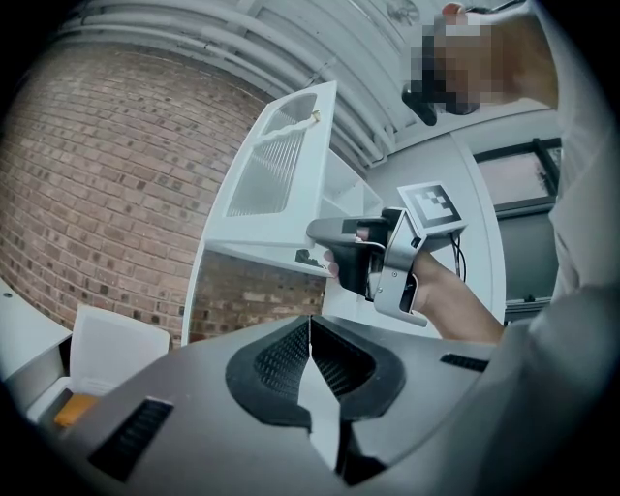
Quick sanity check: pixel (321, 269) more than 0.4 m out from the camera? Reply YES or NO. YES
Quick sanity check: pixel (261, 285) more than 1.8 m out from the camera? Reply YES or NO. NO
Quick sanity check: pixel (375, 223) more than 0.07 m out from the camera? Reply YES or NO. YES
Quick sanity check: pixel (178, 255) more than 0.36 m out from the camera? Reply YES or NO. YES
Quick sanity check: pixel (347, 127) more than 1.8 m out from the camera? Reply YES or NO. NO
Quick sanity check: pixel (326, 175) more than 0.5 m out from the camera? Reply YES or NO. YES
